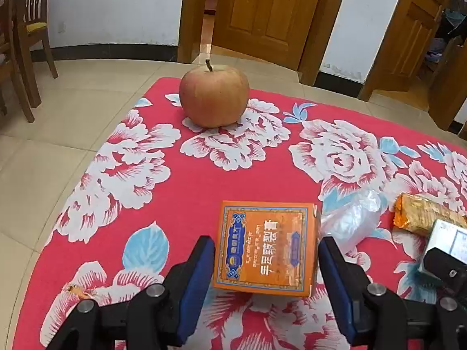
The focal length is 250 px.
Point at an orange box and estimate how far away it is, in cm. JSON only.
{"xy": [267, 248], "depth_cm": 10.6}
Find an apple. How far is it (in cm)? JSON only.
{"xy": [214, 96], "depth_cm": 21.4}
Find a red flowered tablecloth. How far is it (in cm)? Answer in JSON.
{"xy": [232, 177], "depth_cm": 21.0}
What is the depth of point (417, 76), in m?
2.761
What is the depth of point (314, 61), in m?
1.558
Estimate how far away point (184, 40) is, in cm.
144.5
